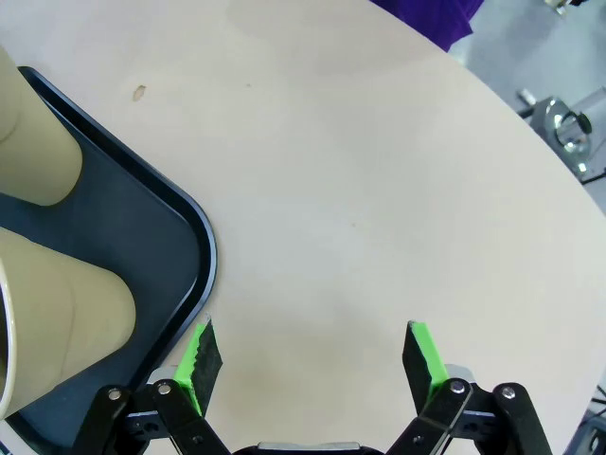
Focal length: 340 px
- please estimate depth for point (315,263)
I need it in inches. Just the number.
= 10.1
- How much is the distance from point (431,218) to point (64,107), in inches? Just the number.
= 13.3
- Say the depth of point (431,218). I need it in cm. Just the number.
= 27.5
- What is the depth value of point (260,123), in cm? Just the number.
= 26.6
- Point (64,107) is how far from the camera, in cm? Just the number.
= 23.7
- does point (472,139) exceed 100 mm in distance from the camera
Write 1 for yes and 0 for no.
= 1
